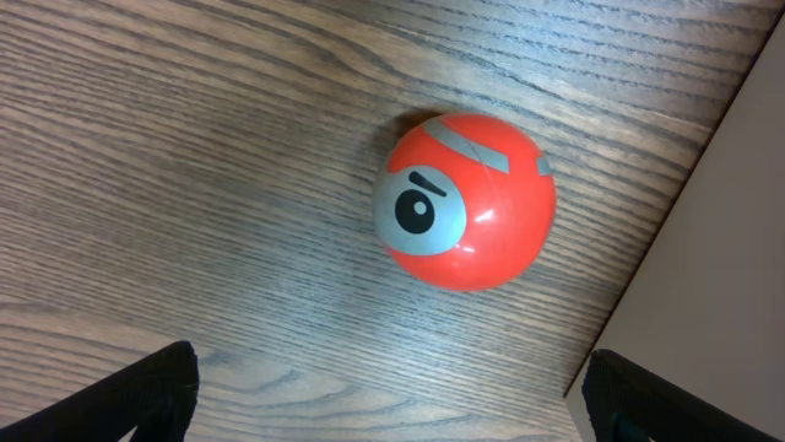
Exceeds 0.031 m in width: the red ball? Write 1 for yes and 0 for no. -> 1
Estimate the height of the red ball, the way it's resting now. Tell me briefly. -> Its top is 0.058 m up.
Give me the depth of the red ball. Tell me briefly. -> Its depth is about 0.107 m.
